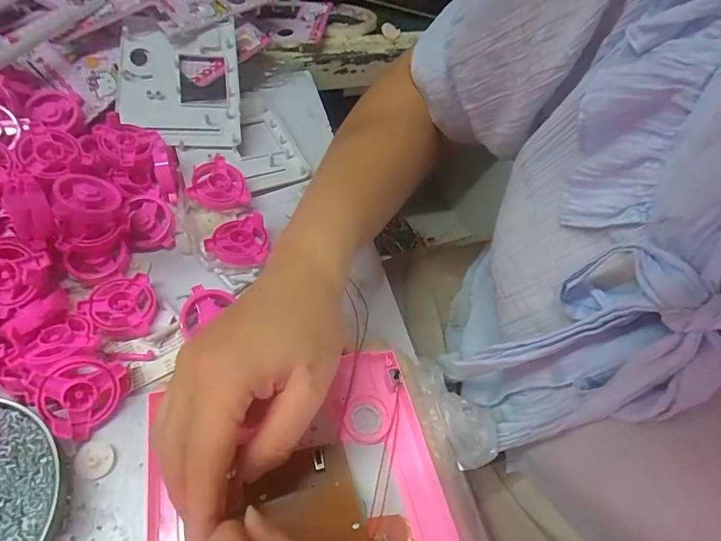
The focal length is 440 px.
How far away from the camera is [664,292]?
19.6 cm

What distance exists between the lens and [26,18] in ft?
1.399

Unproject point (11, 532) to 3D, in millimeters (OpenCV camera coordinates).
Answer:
(-211, 158, 255)

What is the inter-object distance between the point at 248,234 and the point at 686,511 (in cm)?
33.3

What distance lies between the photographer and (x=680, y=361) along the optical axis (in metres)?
0.192

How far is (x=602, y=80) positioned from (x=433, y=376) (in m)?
0.204

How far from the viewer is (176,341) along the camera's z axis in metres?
0.332

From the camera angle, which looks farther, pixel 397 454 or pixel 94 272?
pixel 94 272

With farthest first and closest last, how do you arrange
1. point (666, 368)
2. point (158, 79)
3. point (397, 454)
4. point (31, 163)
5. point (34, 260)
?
point (158, 79) → point (31, 163) → point (34, 260) → point (397, 454) → point (666, 368)

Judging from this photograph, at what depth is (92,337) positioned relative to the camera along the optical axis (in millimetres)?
303

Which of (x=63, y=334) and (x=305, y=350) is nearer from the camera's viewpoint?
(x=305, y=350)

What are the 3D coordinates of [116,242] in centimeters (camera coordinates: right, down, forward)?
(-20.5, -2.3, 35.9)

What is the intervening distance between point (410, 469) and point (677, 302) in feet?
0.560

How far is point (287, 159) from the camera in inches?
17.94

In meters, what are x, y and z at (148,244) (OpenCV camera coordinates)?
(-0.188, -0.023, 0.381)

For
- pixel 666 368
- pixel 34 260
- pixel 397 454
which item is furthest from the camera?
pixel 34 260

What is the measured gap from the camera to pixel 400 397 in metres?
0.301

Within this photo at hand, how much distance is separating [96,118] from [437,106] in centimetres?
32.3

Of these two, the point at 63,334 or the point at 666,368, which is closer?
the point at 666,368

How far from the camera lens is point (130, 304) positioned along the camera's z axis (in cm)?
33.4

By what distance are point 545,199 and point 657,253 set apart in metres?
0.075

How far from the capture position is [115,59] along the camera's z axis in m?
0.435

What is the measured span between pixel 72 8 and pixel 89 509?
43.7 cm
